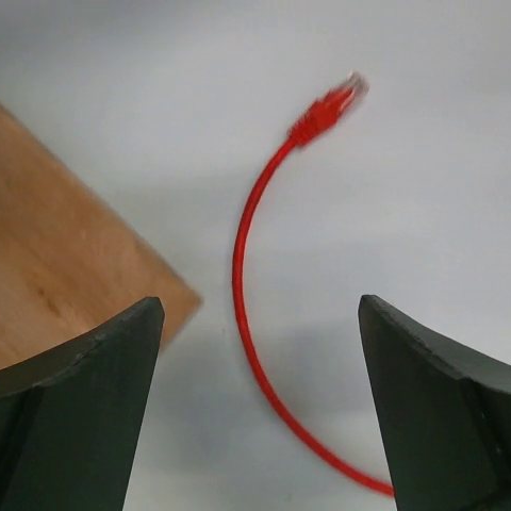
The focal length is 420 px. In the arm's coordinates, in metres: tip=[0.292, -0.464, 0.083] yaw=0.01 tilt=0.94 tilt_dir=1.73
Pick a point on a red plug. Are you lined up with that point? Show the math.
Red plug: pixel (323, 114)
Spot straight below the gripper: (286, 299)
Offset right in the image ≈ 0.021 m
Offset up in the image ≈ 0.090 m
Image right, in the arm's axes = (cos(yaw), sin(yaw)) = (cos(0.01), sin(0.01)) = (1.000, 0.010)
Image up, in the arm's axes = (-sin(yaw), cos(yaw)) = (-0.010, 1.000)
Move = offset right * image right + offset up * image up = 0.021 * (1.000, 0.010) + 0.090 * (-0.010, 1.000) = (0.020, 0.090) m
Target = tip + move = (0.292, -0.464) + (0.020, 0.090) = (0.312, -0.374) m
Distance to move = sqrt(0.020^2 + 0.090^2) = 0.092 m
Lined up (within 0.02 m)? 0.092 >= 0.02, so no
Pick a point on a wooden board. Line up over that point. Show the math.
Wooden board: pixel (28, 261)
Spot straight below the gripper: (286, 299)
Offset right in the image ≈ -0.138 m
Offset up in the image ≈ 0.021 m
Image right, in the arm's axes = (cos(yaw), sin(yaw)) = (cos(0.01), sin(0.01)) = (1.000, 0.010)
Image up, in the arm's axes = (-sin(yaw), cos(yaw)) = (-0.010, 1.000)
Move = offset right * image right + offset up * image up = -0.138 * (1.000, 0.010) + 0.021 * (-0.010, 1.000) = (-0.138, 0.020) m
Target = tip + move = (0.292, -0.464) + (-0.138, 0.020) = (0.154, -0.444) m
Distance to move = sqrt((-0.138)^2 + 0.020^2) = 0.139 m
Already lined up (within 0.02 m)? 0.139 >= 0.02, so no
